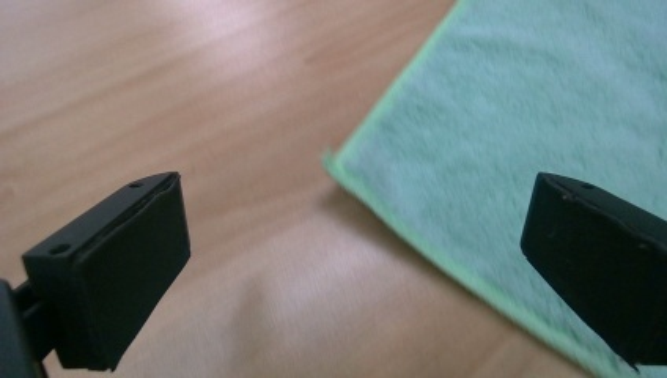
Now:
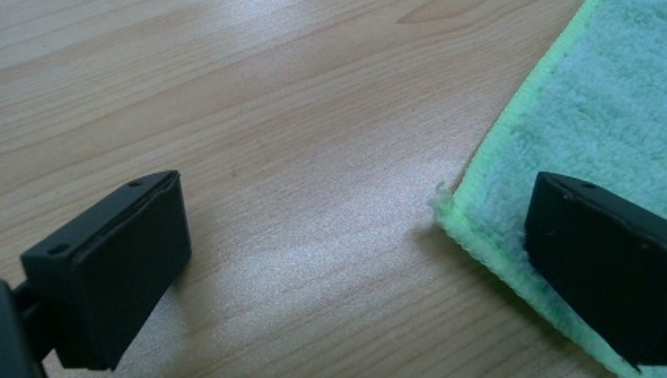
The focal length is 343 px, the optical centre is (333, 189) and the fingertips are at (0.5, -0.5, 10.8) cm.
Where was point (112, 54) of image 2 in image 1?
[108, 99]
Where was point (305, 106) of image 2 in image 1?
[241, 123]
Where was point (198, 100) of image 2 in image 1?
[169, 124]
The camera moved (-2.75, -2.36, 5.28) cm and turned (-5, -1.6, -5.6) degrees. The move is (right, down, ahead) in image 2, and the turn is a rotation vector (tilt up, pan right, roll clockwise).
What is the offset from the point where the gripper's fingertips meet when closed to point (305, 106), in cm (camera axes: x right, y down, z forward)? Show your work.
In image 1: (241, 123)
Lens distortion: small
With the camera's turn undone = (241, 123) rotated by (5, 1.6, 5.6) degrees = (258, 84)
Parallax in x = 258 - 305 = -47 px
Pixels from centre = 258 - 333 = -75 px
Depth = (focal length * move right - pixels from centre * move ahead) / parallax = (343 * (-2.75) - (-75) * 5.28) / (-47) = (-943.25 - (-396)) / (-47) = -547.25 / (-47) = 11.6 cm
Right of the camera = (x - centre x) * depth / focal length = (305 - 333) * 11.6 / 343 = -0.9 cm
Down from the camera = (y - centre y) * depth / focal length = (106 - 189) * 11.6 / 343 = -2.8 cm
From the fingertips = (right, down, depth) - fingertips = (-0.9, -2.8, 11.6) - (0.5, -0.5, 10.8) = (-1.4, -2.3, 0.8) cm
Is that point where the fingertips would close? no
